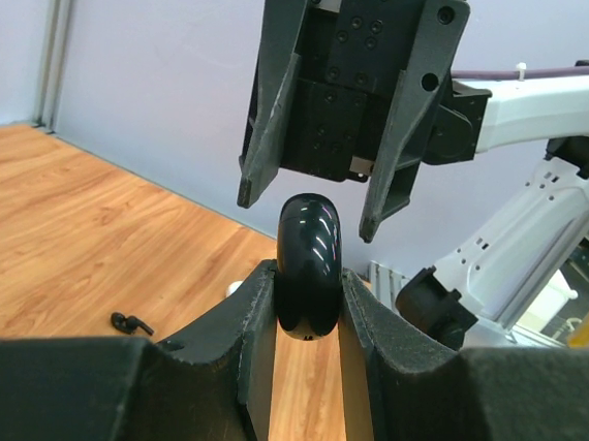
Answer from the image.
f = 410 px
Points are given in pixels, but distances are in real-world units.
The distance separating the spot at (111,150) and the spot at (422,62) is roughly 80.5 centimetres.
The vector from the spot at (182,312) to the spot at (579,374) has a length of 49.6 centimetres.
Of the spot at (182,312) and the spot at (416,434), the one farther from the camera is the spot at (182,312).
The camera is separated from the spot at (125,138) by 83.5 centimetres.
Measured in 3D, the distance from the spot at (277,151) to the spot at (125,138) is 74.3 centimetres.
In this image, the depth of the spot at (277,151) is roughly 18.7 centimetres.
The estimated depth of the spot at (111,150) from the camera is 85.0 centimetres.
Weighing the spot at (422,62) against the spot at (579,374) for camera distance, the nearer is the spot at (579,374).
